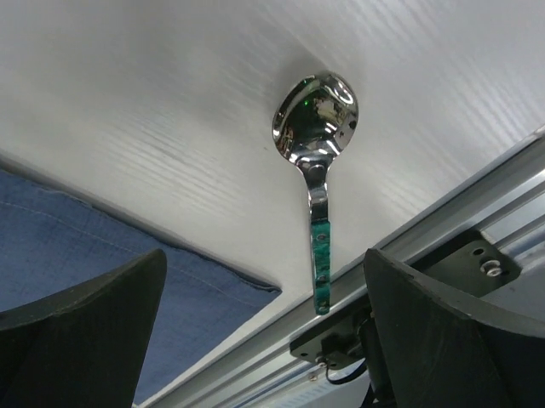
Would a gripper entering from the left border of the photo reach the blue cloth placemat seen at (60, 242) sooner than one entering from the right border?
yes
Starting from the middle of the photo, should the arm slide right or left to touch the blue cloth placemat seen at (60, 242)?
left
